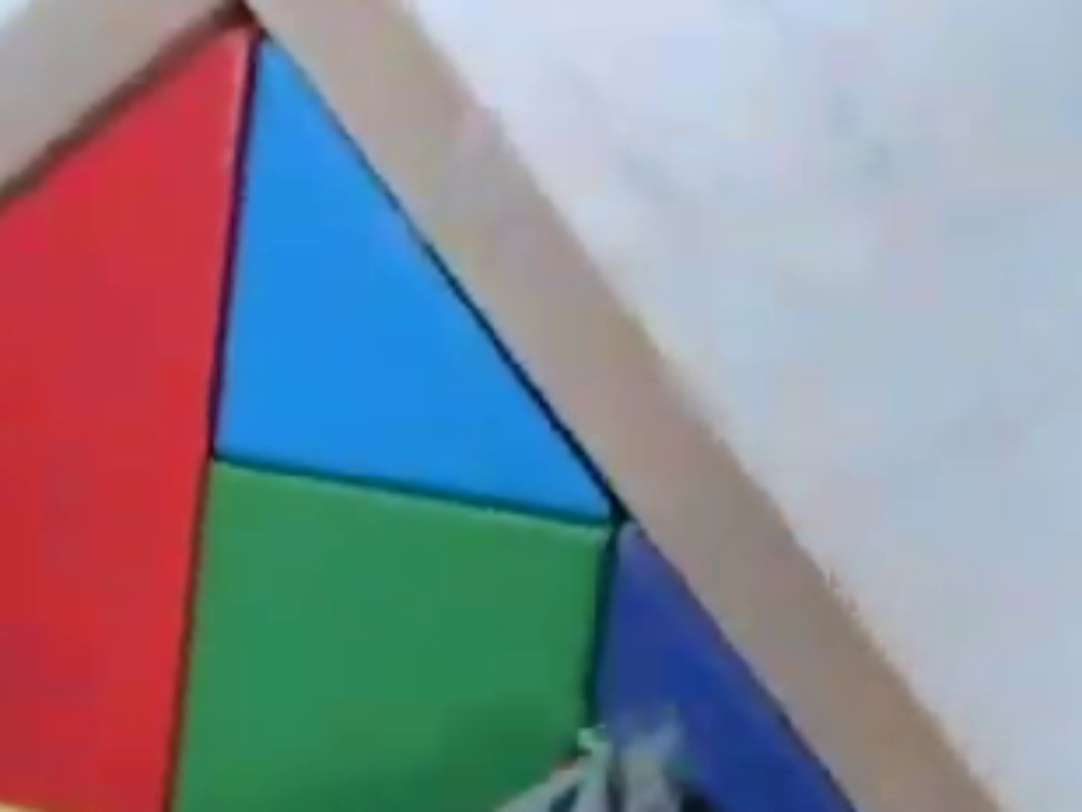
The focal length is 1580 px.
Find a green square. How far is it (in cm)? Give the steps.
Location: (386, 638)
Edge pixels: (191, 658), (582, 721)
Apparent size = √((582 - 191)² + (721 - 658)²) = 396 px
Real size ≈ 3.3 cm
Distance = focal length · real size / apparent size = 1580 · 3.3 / 396 = 13.2 cm
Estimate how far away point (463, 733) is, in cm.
13.3
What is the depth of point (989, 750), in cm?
14.1
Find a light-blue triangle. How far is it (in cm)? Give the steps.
Location: (362, 372)
Edge pixels: (219, 436), (443, 274)
Apparent size = √((443 - 219)² + (436 - 274)²) = 276 px
Real size ≈ 2.3 cm
Distance = focal length · real size / apparent size = 1580 · 2.3 / 276 = 13.2 cm
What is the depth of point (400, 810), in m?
0.13
